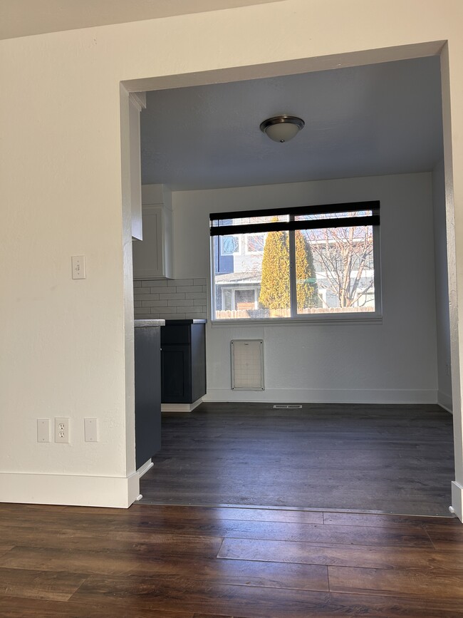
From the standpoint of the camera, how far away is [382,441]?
10.7ft

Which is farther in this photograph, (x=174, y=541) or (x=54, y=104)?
(x=54, y=104)

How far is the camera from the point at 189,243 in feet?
17.2

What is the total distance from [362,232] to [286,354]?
1.57 meters

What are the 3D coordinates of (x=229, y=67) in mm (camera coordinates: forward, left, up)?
(2094, 12, 1114)

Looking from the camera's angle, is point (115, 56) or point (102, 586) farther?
point (115, 56)

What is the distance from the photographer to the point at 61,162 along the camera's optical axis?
226 cm

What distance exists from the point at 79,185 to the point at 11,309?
72 centimetres

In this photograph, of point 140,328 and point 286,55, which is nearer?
point 286,55

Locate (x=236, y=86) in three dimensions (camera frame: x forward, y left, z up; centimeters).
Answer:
(286, -3, 140)

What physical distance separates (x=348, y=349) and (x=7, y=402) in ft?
11.5

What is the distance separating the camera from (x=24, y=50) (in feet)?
7.52

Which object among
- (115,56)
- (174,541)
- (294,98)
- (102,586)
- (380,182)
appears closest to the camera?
(102,586)

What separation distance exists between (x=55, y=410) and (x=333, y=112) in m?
2.68

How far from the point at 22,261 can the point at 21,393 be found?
66 cm

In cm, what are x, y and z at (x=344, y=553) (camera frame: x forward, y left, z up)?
(166, -41, -89)

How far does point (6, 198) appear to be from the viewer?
231 cm

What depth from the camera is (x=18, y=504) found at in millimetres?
2221

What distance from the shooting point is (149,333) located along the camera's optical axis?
8.84 feet

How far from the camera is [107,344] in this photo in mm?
2207

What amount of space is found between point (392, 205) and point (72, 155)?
3.63m

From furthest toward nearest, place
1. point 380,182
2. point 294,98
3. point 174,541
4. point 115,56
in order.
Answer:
point 380,182 > point 294,98 > point 115,56 > point 174,541

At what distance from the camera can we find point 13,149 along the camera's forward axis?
7.55ft
